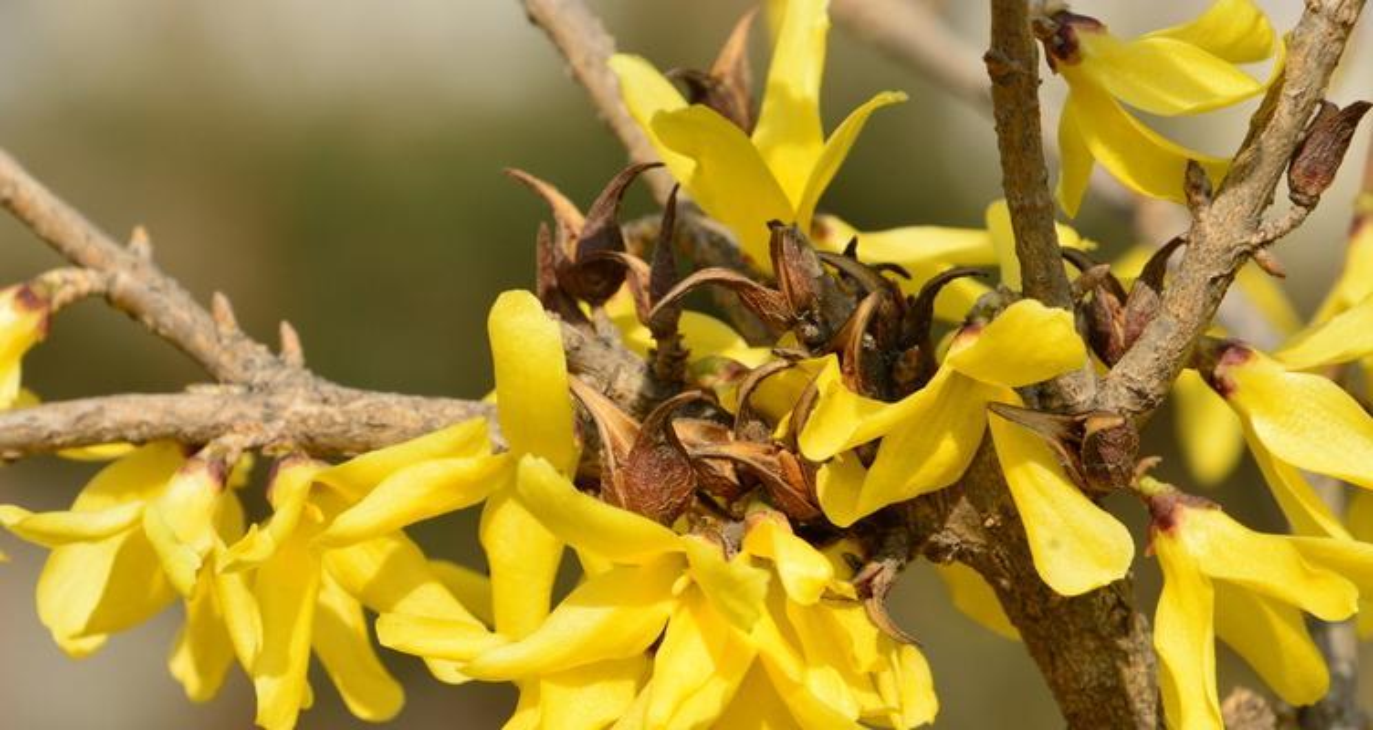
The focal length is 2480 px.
Report the depth value at the forsythia flower seen at (955, 438). Roughly is fine.
Answer:
185mm
Depth of the yellow petal seen at (590, 625) from the viewer? Roughly is fine.
Answer:
182mm
What depth does the camera see the spot at (535, 597) at? Roughly is fine.
Answer:
196mm
More than 100mm between the camera and the spot at (15, 325)? Write 1 for yes and 0 for no.
Answer:
1
The forsythia flower seen at (955, 438) to the yellow petal seen at (590, 625), how far? Roughly is fine.
Answer:
30mm
What's the depth of the spot at (906, 367) in this frame? Roughly is fine.
Answer:
195mm
